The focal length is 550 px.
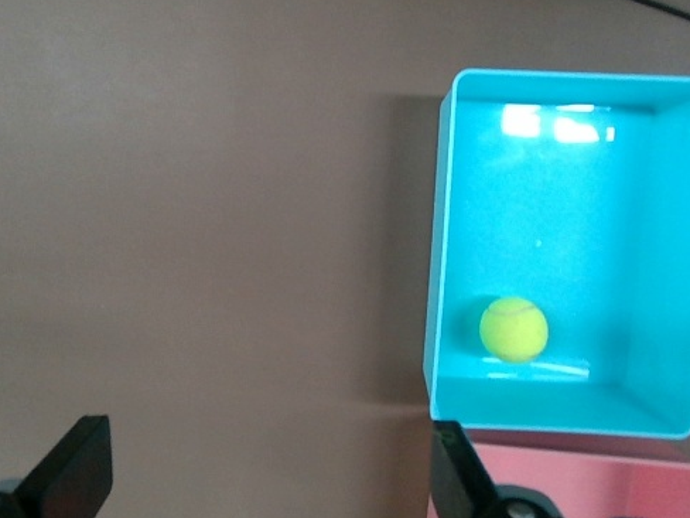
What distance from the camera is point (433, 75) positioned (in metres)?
0.554

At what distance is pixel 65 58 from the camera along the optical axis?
541 millimetres

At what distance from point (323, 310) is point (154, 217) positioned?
0.674ft

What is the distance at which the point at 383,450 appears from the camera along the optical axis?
2.030ft

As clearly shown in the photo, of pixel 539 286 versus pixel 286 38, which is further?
pixel 539 286

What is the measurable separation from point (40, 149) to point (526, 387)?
0.574m

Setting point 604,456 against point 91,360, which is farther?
point 91,360

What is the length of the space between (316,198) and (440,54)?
19.3 centimetres

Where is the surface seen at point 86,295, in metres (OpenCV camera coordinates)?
(-0.282, 0.040, 0.583)

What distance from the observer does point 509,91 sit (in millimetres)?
516

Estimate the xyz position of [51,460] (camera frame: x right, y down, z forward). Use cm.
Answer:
(-6.7, 4.6, 12.3)

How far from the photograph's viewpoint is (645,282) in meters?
0.580

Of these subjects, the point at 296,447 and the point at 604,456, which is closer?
the point at 604,456

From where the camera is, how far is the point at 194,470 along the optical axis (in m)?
0.618

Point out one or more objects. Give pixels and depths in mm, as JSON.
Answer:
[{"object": "pink bin", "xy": [591, 498], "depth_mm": 631}, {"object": "tennis ball", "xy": [513, 329], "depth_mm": 547}, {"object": "blue bin", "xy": [439, 245], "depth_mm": 517}]

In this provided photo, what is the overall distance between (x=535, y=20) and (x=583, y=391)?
0.384 m

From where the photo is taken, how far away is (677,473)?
561 millimetres

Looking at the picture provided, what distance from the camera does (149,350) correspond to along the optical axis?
1.950 feet
